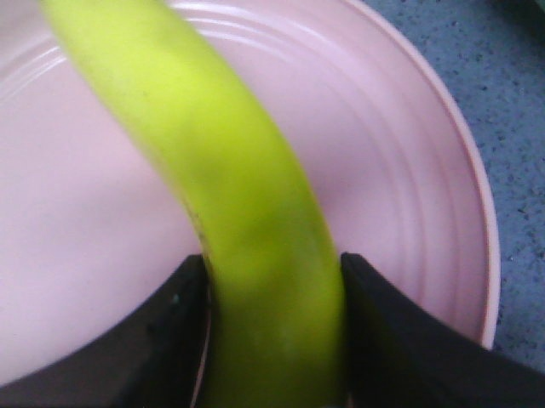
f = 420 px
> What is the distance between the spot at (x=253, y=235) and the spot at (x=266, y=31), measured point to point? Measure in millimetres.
99 millimetres
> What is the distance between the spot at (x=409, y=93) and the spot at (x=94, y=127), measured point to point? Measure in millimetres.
113 millimetres
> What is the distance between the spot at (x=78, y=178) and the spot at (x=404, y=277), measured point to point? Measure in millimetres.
116 millimetres
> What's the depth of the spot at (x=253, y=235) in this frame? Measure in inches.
4.1 inches
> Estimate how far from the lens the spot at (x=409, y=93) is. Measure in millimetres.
149 millimetres
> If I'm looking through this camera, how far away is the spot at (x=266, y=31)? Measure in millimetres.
169 millimetres
